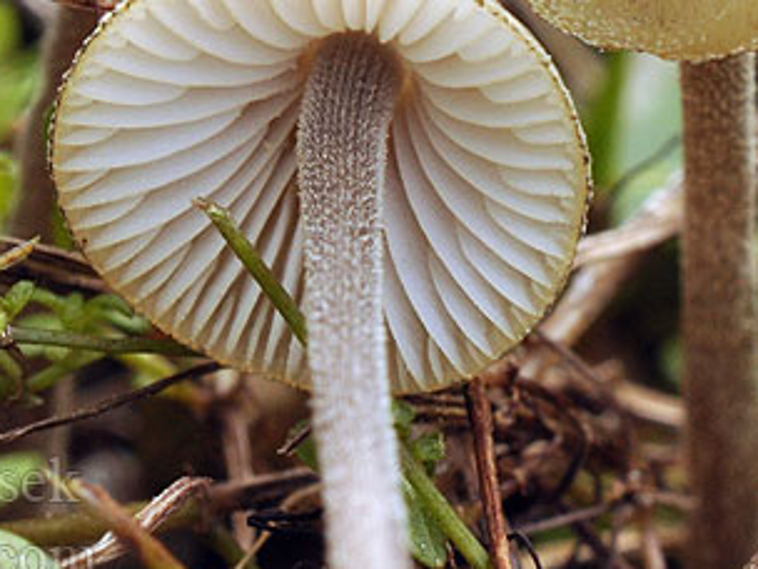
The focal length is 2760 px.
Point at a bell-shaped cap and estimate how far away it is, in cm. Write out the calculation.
Position in the image: (238, 145)
Edge pixels: (63, 86), (582, 210)
Size in the image = √((582 - 63)² + (210 - 86)²) = 534 px
True size ≈ 1.2 cm
Distance from the camera = focal length · true size / size in the image = 2760 · 1.2 / 534 = 6.2 cm
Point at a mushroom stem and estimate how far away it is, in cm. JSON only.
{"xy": [721, 345], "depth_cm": 6.5}
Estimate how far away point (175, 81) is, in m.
0.06
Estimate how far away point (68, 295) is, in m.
0.06
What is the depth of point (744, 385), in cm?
6.6
